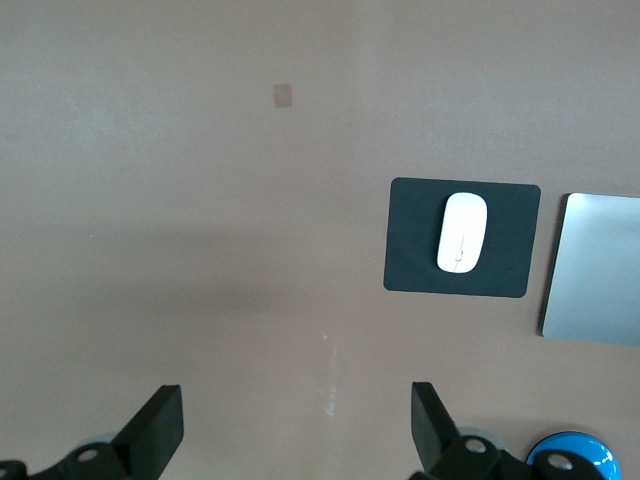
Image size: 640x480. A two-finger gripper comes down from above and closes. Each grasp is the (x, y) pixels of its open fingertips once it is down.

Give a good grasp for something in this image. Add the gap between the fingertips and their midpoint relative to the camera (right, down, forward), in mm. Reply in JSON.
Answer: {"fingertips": [[431, 229], [485, 234]], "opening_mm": 77, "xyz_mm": [190, -17, 543]}

